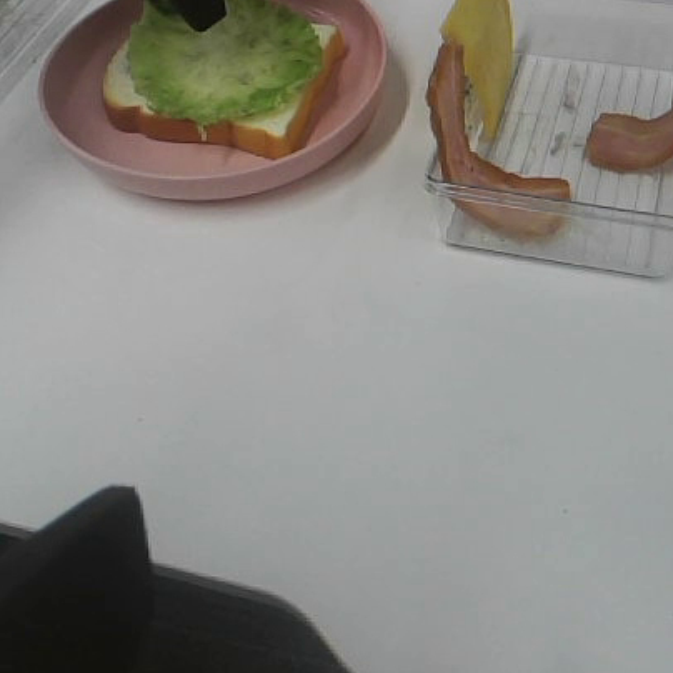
### gripper pushed 19 centimeters where it points... still short of the plate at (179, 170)? Write 1 for yes and 0 for no.
1

### How far off is the bread at (272, 135) from whoever took this picture? A rough figure will do.
The bread at (272, 135) is at a depth of 46 centimeters.

### Where is the bread at (272, 135) left-right relative to the gripper fingers, and how far? A rough figure will do.
The side-to-side move that centers the gripper on the bread at (272, 135) is 9 centimeters left.

### Is the plate to your left, gripper-wise? Write 1 for yes and 0 for no.
1

